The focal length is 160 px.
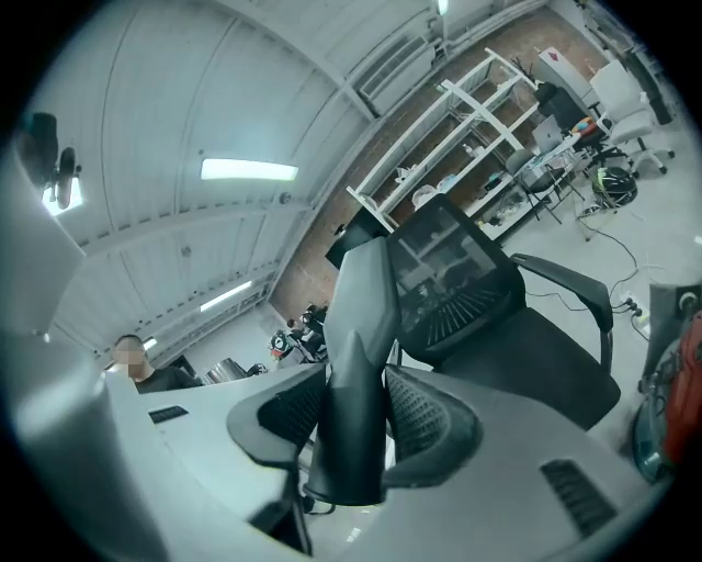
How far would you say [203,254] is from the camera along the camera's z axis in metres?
2.288

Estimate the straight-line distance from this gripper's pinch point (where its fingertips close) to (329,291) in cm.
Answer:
427.2

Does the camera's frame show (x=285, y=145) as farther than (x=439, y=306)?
Yes

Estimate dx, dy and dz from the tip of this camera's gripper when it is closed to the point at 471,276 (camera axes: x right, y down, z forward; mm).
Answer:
(415, -88, 407)

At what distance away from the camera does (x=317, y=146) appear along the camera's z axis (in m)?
2.329

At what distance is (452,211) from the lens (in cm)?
52.9

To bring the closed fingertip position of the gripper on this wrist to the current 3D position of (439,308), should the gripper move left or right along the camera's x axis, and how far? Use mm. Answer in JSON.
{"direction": "right", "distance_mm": 326}

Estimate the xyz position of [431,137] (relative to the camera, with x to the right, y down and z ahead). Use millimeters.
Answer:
(1288, -2475, 2085)

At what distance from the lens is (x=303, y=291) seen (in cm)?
478.7

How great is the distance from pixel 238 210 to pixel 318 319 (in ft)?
7.406

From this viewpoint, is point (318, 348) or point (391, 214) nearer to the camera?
point (391, 214)

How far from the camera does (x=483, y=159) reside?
6.054ft

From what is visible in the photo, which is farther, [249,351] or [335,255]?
[249,351]

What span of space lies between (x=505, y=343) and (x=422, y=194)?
230.0 centimetres

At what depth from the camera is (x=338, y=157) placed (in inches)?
116.10

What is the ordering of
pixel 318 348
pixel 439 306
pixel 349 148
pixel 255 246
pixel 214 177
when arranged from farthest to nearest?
pixel 318 348, pixel 255 246, pixel 349 148, pixel 214 177, pixel 439 306

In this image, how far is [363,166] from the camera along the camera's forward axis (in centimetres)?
280.6

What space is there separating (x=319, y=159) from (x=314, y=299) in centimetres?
345.8

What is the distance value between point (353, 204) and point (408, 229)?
9.652ft

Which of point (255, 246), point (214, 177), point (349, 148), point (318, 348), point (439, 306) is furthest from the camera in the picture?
point (318, 348)

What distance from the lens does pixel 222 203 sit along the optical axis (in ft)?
6.222

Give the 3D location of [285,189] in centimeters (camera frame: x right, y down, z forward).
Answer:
(-127.4, -179.3, 270.9)

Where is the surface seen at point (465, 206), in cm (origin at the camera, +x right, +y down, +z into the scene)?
(180.0, -128.1, 225.6)

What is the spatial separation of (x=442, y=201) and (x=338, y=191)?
3.222m

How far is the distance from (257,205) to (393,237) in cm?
272.6

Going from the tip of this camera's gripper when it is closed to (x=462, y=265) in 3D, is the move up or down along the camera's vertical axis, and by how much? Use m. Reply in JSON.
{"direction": "up", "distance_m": 0.127}

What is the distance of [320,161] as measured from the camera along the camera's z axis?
2.732m
